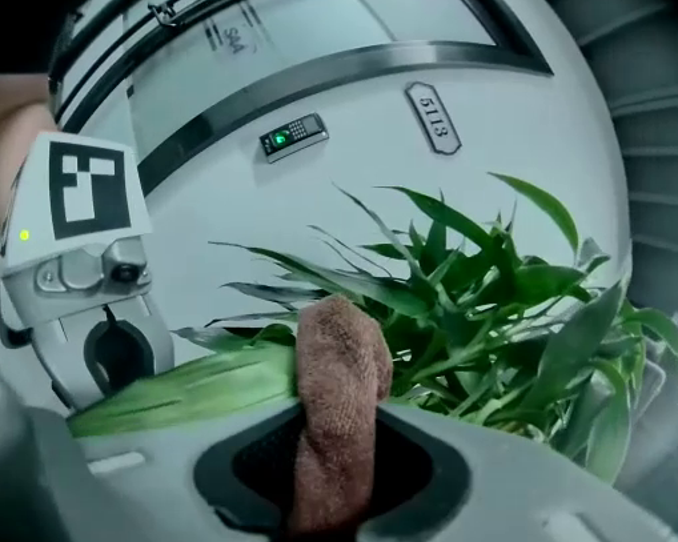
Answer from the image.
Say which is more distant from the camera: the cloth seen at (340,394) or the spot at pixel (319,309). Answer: The spot at pixel (319,309)
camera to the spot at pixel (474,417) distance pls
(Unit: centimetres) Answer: 11.8 centimetres
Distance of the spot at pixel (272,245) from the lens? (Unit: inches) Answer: 23.0 inches
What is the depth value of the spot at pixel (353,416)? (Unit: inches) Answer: 2.6 inches
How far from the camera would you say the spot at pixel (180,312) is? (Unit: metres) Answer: 0.611 metres
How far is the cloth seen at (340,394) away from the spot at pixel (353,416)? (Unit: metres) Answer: 0.010 metres
